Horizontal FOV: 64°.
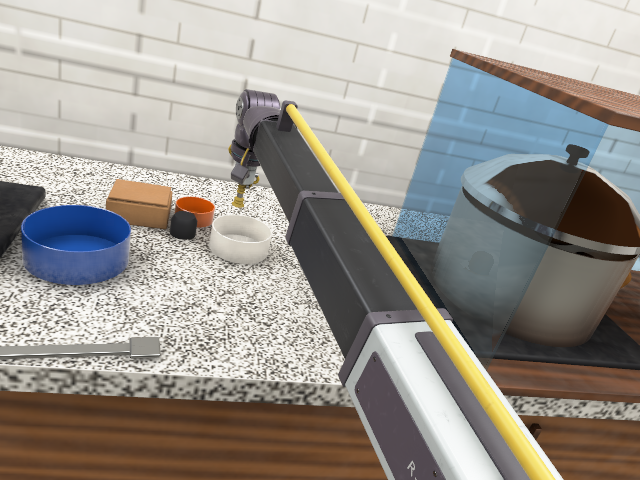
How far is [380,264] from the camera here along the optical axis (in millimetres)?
562

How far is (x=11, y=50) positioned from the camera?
4.861 ft

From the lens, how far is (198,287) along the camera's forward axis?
96.6 centimetres

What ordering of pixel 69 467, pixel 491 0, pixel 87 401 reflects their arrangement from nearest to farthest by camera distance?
pixel 87 401
pixel 69 467
pixel 491 0

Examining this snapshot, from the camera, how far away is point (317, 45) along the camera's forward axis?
1616 millimetres

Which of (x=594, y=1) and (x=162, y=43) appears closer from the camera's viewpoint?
(x=162, y=43)

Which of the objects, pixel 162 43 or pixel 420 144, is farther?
pixel 420 144

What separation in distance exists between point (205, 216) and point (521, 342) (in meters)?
0.73

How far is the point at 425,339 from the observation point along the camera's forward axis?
46.6 cm

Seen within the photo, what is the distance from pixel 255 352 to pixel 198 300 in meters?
0.16

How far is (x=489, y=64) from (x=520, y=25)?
0.88 m

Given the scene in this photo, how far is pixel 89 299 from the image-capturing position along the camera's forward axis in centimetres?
86.0

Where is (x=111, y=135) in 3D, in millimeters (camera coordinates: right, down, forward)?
(-675, -339, 1644)

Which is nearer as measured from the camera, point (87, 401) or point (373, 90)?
point (87, 401)

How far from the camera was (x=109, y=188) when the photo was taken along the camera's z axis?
124.7 centimetres

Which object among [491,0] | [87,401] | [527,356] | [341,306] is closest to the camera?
[341,306]

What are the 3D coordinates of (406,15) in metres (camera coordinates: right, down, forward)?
(0.276, -0.716, 1.618)

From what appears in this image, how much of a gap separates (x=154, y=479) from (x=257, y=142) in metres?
0.65

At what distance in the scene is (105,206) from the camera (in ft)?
3.81

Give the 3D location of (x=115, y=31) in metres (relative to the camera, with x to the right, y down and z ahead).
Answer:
(-0.606, -0.618, 1.503)

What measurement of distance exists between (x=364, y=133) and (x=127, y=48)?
2.642ft

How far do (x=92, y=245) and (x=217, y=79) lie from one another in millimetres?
816

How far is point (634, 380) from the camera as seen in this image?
1.00m
